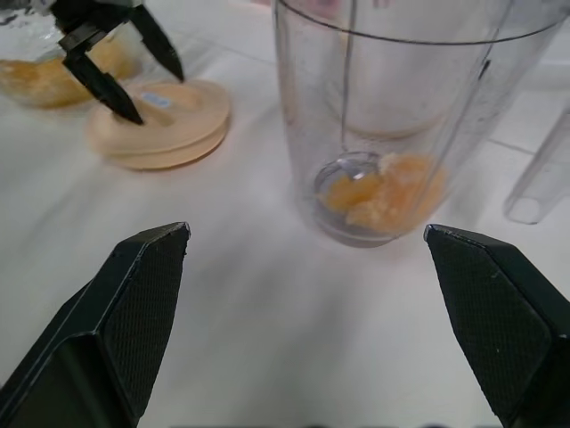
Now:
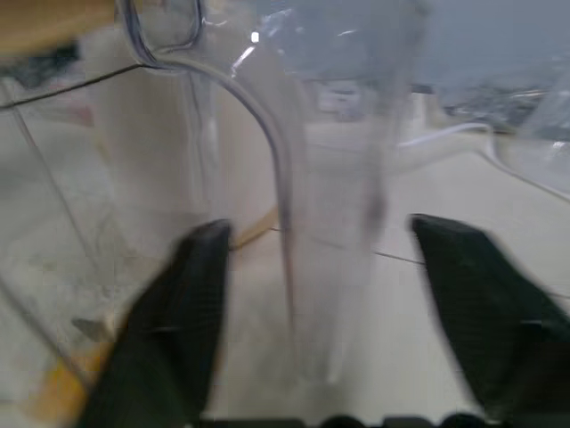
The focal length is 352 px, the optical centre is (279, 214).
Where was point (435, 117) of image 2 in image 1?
out of view
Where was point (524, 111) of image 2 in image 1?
out of view
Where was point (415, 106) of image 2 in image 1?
out of view
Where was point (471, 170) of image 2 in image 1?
out of view
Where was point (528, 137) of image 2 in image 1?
out of view
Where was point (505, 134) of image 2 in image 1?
out of view
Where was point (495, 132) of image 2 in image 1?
out of view
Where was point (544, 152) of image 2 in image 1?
out of view
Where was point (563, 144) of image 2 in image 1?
out of view
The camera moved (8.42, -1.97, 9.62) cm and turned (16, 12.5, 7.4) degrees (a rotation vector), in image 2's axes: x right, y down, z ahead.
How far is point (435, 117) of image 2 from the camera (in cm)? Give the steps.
Match in image 1: out of view, so can't triangulate
Depth by eye ≈ 41.7 cm
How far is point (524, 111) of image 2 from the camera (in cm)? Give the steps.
Match in image 1: out of view, so can't triangulate
Depth by eye ≈ 34.3 cm
